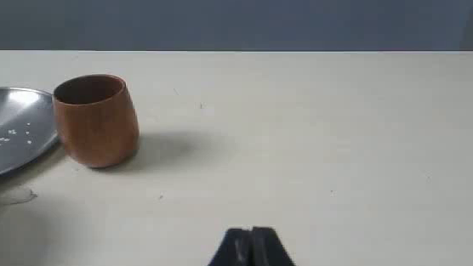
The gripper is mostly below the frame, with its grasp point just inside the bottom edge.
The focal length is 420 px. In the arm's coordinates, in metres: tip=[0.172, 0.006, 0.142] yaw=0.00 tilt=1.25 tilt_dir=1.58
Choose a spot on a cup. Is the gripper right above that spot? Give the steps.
Cup: pixel (95, 116)
Spot straight below the gripper: below the image
Offset right in the image ≈ -0.143 m
Offset up in the image ≈ 0.239 m
Image right, in the arm's axes = (cos(yaw), sin(yaw)) = (cos(0.00), sin(0.00)) = (1.000, 0.000)
Image up, in the arm's axes = (-sin(yaw), cos(yaw)) = (0.000, 1.000)
Move = offset right · image right + offset up · image up = -0.143 · (1.000, 0.000) + 0.239 · (0.000, 1.000) = (-0.143, 0.239) m
Goal = tip + move = (0.172, 0.006) + (-0.143, 0.239) = (0.029, 0.245) m
Length of the move = √((-0.143)² + 0.239²) = 0.279 m
Lined up (within 0.02 m)? 0.279 ≥ 0.02, so no
